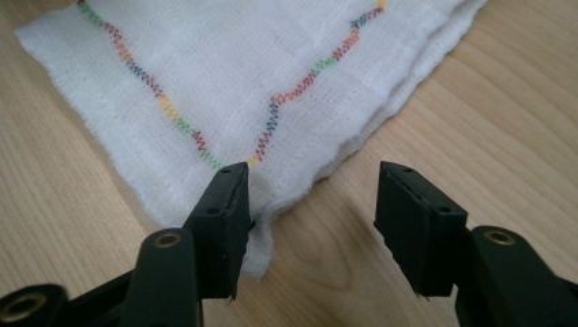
The spot at (70, 136) has a depth from the camera of 12.4 cm.
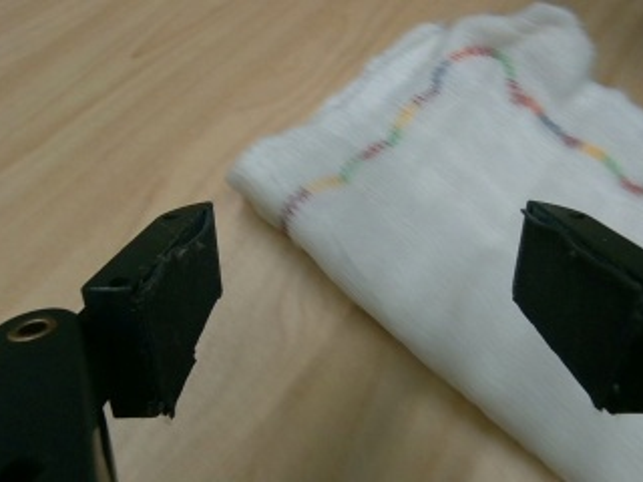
The spot at (17, 322) has a depth from the camera of 7.0 cm.
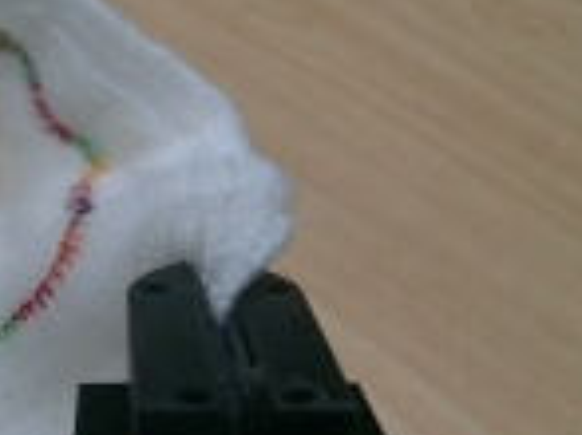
The spot at (21, 262) has a depth from the camera of 11.9 cm.
